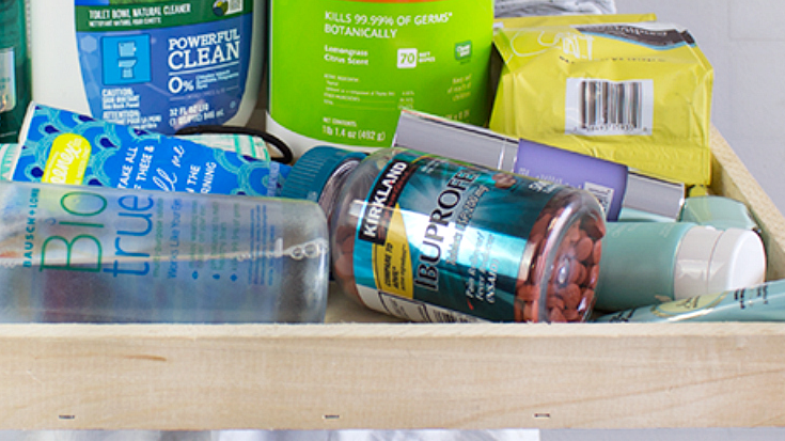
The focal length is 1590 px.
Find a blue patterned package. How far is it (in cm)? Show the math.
Location: (132, 158)
Edge pixels: (22, 142), (281, 178)
Size in the image = √((281 - 22)² + (178 - 142)²) = 261 px
Real size ≈ 12.8 cm
Distance from the camera = focal length × real size / size in the image = 1590 × 12.8 / 261 = 78.0 cm
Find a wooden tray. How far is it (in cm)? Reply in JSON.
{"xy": [273, 359], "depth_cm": 65.7}
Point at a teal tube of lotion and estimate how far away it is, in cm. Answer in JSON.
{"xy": [760, 302], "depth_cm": 65.8}
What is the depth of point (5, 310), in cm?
67.4
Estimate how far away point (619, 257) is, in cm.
71.3
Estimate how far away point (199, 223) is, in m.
0.696
